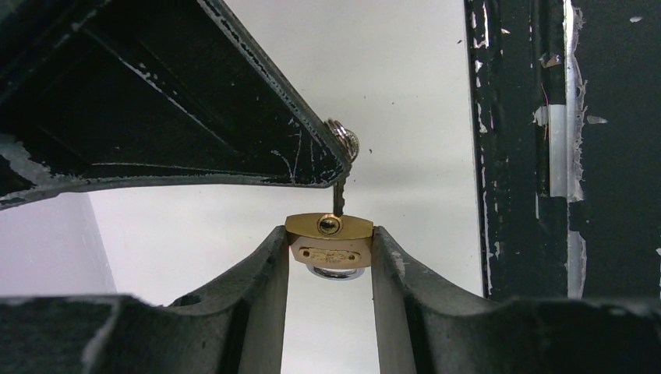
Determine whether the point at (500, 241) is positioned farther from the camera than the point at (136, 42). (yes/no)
yes
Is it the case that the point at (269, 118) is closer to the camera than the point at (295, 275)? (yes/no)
yes
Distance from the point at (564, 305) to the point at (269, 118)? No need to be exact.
3 in
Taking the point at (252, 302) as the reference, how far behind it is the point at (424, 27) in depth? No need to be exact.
8 in
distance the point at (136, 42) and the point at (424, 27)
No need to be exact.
10 in
